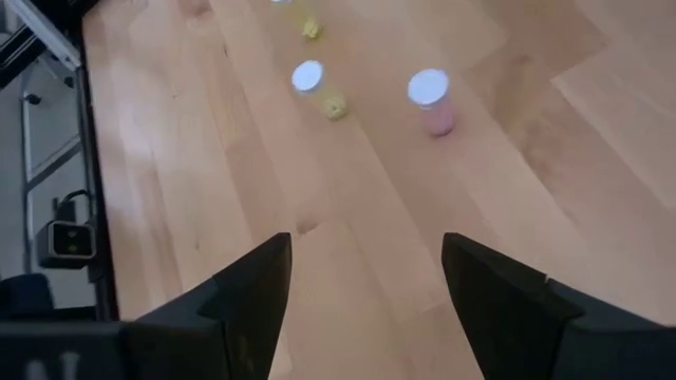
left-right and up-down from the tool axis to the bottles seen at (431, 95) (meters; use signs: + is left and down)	[-0.053, -0.035]
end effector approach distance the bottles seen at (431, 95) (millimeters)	135
